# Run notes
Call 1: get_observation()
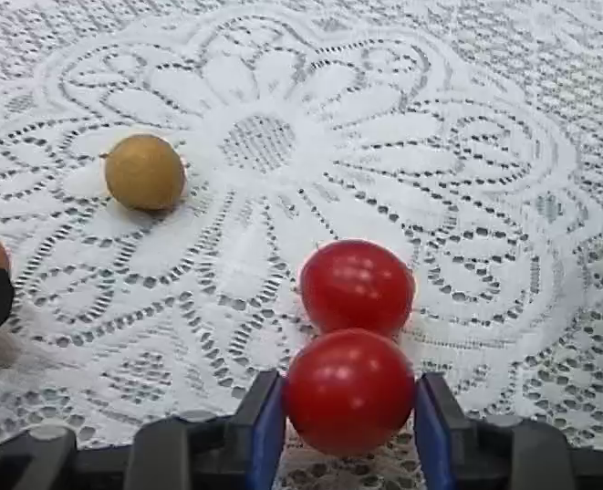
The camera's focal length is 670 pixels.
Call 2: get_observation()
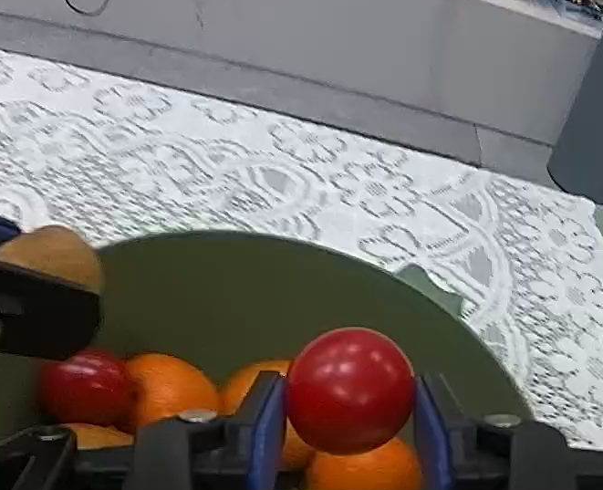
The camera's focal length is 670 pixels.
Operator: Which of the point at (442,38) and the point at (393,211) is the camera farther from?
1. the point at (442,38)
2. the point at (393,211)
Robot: 1
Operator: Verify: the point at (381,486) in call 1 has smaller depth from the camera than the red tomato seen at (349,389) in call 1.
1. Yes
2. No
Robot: 2
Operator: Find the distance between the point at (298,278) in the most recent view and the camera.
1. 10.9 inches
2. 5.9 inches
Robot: 1
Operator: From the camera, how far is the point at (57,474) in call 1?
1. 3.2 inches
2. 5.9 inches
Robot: 1
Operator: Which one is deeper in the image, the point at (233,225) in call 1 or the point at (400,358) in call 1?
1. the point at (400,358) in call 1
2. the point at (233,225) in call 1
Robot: 2
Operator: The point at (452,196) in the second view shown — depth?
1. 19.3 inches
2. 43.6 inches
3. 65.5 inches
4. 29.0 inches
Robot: 1
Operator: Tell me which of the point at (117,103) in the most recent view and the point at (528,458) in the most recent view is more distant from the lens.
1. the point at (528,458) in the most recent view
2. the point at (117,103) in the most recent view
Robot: 2
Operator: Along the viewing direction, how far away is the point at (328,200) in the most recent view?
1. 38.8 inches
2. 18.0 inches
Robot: 2
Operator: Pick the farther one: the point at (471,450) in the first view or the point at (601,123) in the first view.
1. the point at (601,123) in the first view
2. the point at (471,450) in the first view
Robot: 1
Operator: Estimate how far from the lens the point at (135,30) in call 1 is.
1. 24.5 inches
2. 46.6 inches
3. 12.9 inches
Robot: 3
